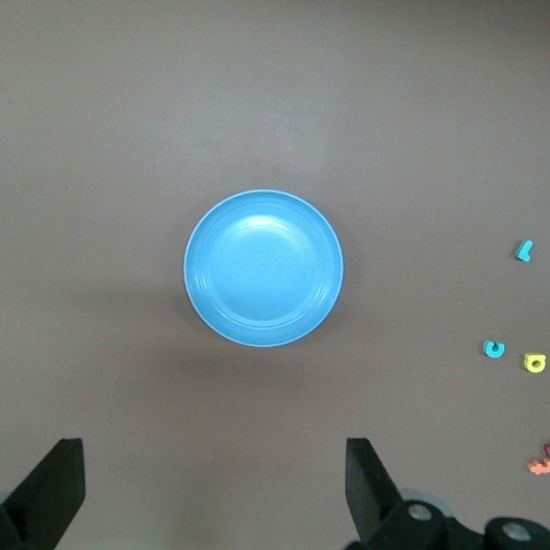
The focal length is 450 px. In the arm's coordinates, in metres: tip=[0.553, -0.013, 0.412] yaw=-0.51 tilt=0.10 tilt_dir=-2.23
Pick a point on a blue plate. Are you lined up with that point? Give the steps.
Blue plate: pixel (264, 267)
Going straight down, the gripper lands at: (240, 267)
Offset right in the image ≈ 0.029 m
Offset up in the image ≈ 0.000 m
Image right, in the arm's axes = (cos(yaw), sin(yaw)) = (cos(-0.51), sin(-0.51)) = (0.873, -0.488)
Image up, in the arm's axes = (-sin(yaw), cos(yaw)) = (0.488, 0.873)
Move = offset right × image right + offset up × image up = 0.029 × (0.873, -0.488) + 0.000 × (0.488, 0.873) = (0.025, -0.014) m
Goal = tip + move = (0.553, -0.013) + (0.025, -0.014) = (0.578, -0.027) m
Length of the move = √(0.025² + (-0.014)²) = 0.029 m
Lined up (within 0.02 m)? 0.029 ≥ 0.02, so no
